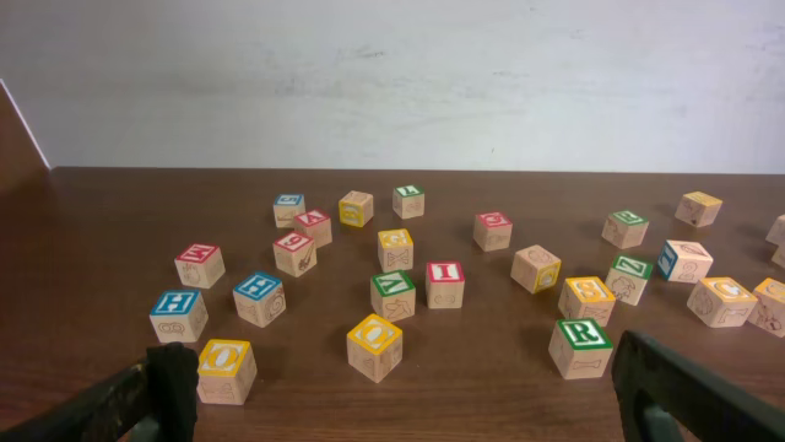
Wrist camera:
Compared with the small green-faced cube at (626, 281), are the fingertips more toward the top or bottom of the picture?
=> The fingertips are nearer the bottom of the picture than the small green-faced cube at (626, 281).
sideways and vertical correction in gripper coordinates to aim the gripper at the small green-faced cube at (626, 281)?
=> Move the gripper 0.210m right and 0.134m down.
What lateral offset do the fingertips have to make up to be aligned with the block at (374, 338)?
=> Roughly 0.013m left for the block at (374, 338).
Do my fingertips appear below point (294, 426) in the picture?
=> No.
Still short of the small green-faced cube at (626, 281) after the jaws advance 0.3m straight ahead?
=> no
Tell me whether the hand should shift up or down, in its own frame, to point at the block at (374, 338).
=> Move down.
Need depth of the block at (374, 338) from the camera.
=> Looks like 0.288m.
